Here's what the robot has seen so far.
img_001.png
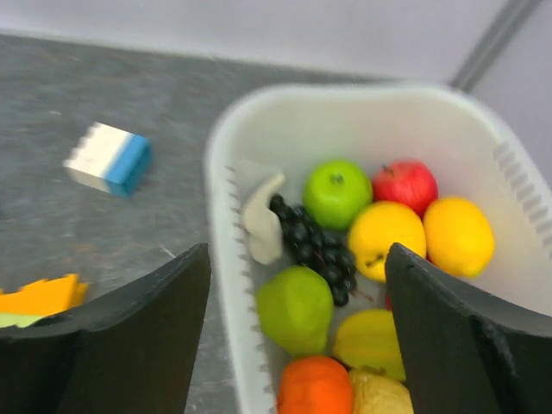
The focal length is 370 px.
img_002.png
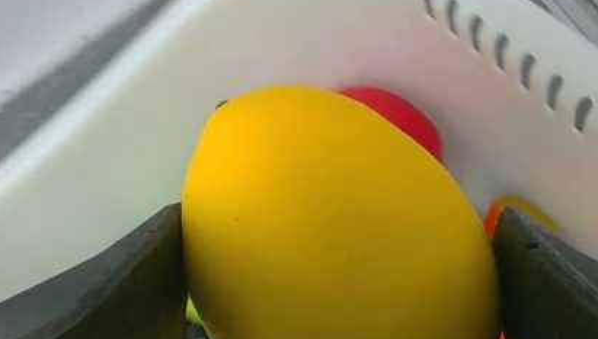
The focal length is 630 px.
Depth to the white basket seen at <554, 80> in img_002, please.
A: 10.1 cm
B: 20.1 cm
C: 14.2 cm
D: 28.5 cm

B: 20.1 cm

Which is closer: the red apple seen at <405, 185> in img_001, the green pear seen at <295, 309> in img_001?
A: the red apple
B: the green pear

B: the green pear

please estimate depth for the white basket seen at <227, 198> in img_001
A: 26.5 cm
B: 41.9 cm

A: 26.5 cm

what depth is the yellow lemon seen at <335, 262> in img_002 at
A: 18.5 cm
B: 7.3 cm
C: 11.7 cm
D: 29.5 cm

C: 11.7 cm

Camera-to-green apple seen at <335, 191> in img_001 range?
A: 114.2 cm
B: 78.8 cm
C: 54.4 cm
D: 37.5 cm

D: 37.5 cm

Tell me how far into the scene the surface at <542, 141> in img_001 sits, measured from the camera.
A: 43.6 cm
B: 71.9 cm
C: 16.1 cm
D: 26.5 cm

A: 43.6 cm

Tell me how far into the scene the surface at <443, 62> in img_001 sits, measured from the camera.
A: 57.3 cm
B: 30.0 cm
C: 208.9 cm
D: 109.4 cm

A: 57.3 cm

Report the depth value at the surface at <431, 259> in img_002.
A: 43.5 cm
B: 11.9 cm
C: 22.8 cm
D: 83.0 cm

B: 11.9 cm

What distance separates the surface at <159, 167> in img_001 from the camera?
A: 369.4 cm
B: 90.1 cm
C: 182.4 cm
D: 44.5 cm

D: 44.5 cm

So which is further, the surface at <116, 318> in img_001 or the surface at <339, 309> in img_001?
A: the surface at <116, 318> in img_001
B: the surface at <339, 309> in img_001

B: the surface at <339, 309> in img_001

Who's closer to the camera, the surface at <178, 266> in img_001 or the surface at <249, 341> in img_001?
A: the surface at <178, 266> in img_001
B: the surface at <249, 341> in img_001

A: the surface at <178, 266> in img_001

